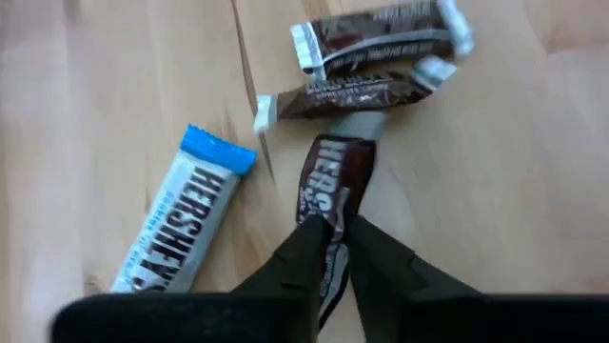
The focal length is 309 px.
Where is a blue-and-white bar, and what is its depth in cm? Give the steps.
Pixel: (181, 223)
Opposite edges: (153, 207), (214, 236)
Size in the image = √((214 − 153)² + (236 − 207)²) = 68 px
Real size ≈ 2.6 cm
Depth = focal length × real size / size in the image = 309 × 2.6 / 68 = 11.8 cm
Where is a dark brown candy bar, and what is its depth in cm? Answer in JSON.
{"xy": [335, 177], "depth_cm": 11.2}
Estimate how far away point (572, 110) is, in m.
0.13
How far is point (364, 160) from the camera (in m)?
0.12
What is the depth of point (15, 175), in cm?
13.9
